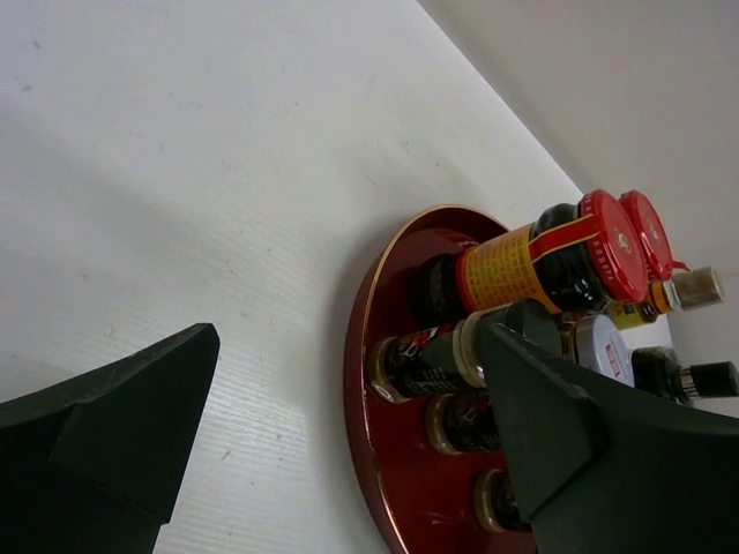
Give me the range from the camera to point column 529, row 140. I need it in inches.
approximately 22.9 inches
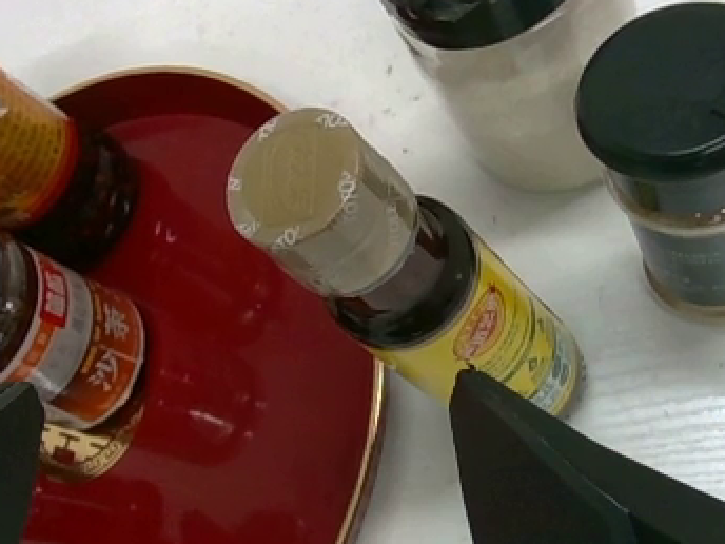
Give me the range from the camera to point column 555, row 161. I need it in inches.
approximately 10.8 inches
